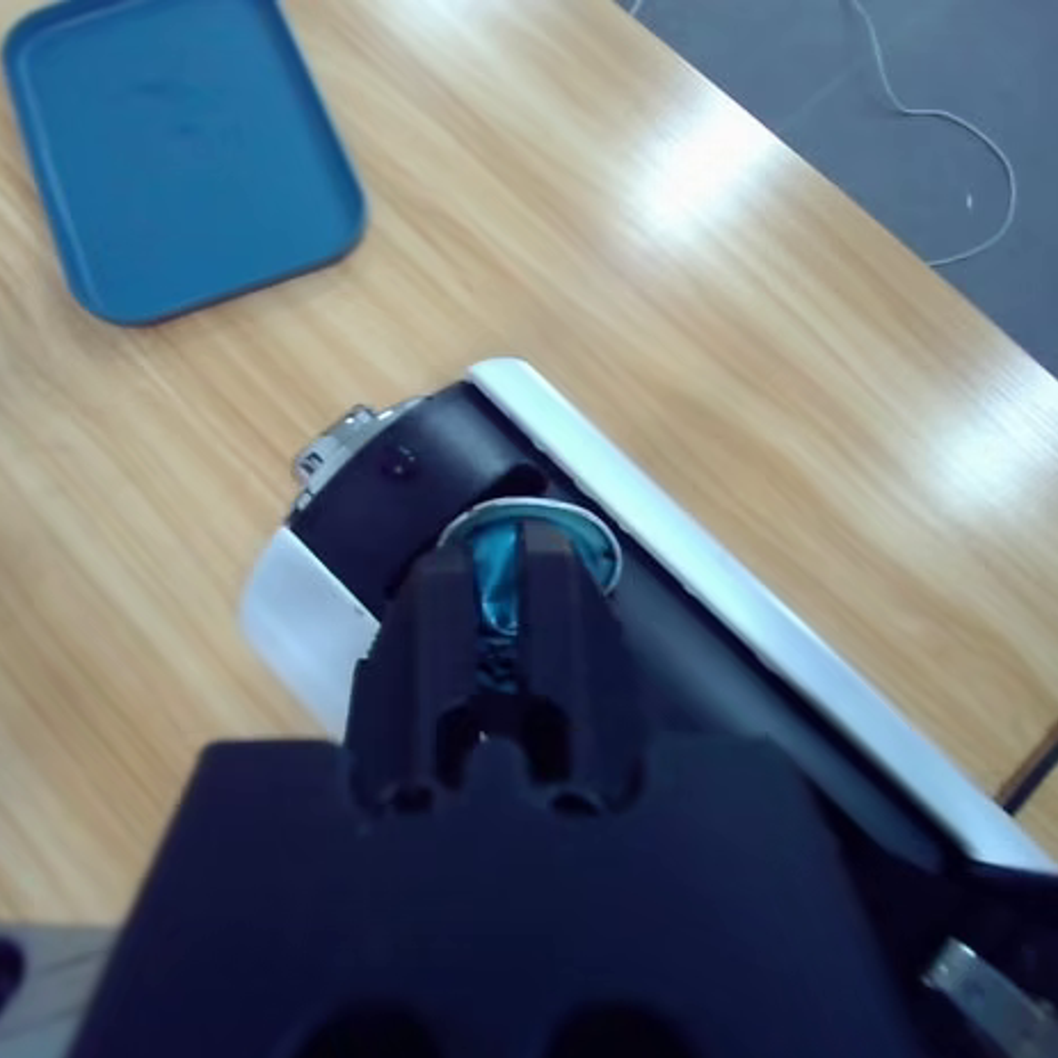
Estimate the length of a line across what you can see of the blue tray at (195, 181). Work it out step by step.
True size ≈ 17.1 cm
Edge pixels: (36, 185), (317, 94)
Size in the image = √((317 - 36)² + (185 - 94)²) = 295 px
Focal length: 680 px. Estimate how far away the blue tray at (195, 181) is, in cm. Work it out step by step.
Distance = focal length × true size / size in the image = 680 × 17.1 / 295 = 39.4 cm
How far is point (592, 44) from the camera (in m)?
0.440
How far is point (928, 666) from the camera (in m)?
0.358
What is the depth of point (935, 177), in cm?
137.7
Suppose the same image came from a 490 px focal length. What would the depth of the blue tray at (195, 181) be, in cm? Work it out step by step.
Distance = focal length × true size / size in the image = 490 × 17.1 / 295 = 28.4 cm
